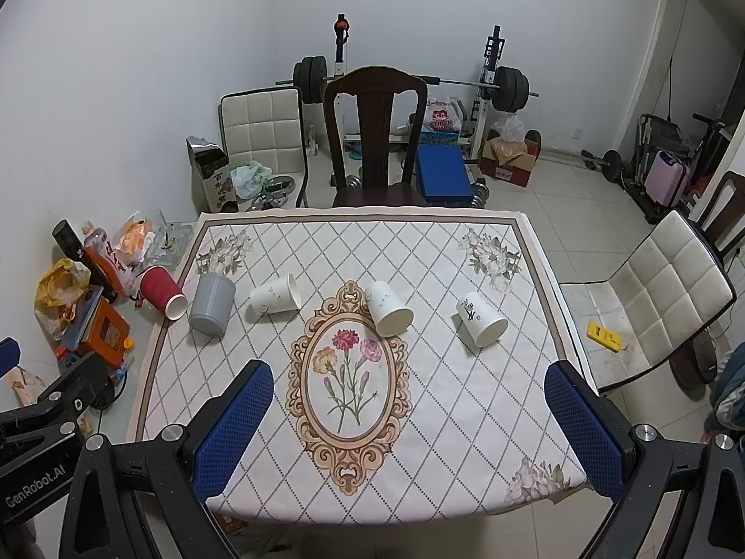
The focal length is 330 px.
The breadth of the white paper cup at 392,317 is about 5.7 centimetres.
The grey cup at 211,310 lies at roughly 51.0 centimetres from the camera.
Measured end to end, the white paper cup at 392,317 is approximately 10.3 centimetres.
